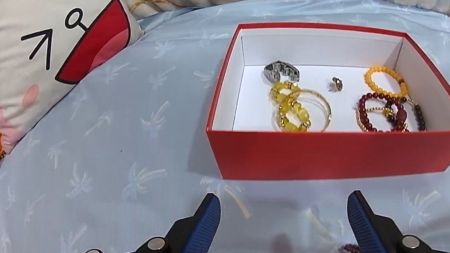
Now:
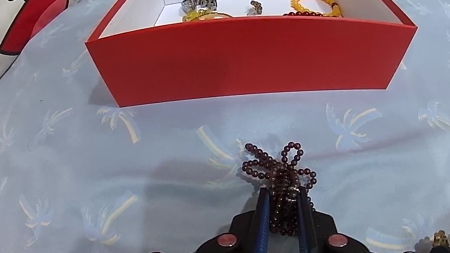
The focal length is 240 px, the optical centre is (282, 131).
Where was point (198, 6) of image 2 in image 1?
[283, 77]
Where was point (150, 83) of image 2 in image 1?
[263, 167]
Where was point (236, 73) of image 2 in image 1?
[339, 166]
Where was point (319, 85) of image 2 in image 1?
[397, 173]
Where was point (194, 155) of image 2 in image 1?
[304, 232]
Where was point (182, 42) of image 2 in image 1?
[305, 144]
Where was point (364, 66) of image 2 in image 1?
[433, 159]
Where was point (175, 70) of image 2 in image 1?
[290, 162]
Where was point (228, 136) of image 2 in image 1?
[330, 217]
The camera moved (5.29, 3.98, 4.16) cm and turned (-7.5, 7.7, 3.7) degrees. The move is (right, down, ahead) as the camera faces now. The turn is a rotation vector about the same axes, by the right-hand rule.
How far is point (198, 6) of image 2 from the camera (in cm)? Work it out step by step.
Match in image 1: (283, 77)
Lens distortion: too large to triangulate
Estimated depth: about 25.3 cm
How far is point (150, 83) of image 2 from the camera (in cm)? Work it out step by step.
Match in image 1: (263, 167)
Lens distortion: too large to triangulate
Estimated depth: about 14.8 cm
